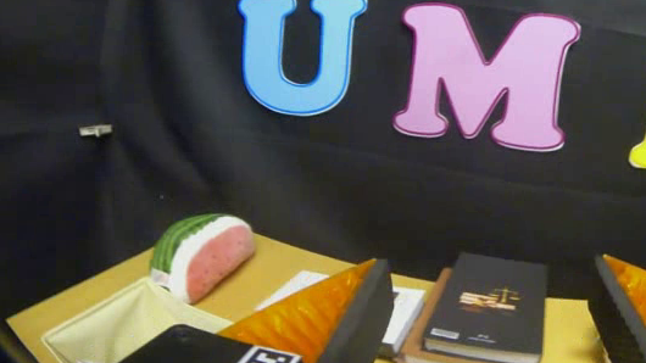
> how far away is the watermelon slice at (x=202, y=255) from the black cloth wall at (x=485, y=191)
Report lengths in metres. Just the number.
0.62
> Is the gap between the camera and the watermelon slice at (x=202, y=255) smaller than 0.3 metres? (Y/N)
N
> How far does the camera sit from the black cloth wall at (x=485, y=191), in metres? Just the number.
0.82
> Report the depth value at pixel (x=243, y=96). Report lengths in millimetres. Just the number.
1009
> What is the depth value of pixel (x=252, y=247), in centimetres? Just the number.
93
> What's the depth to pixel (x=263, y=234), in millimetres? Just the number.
1132
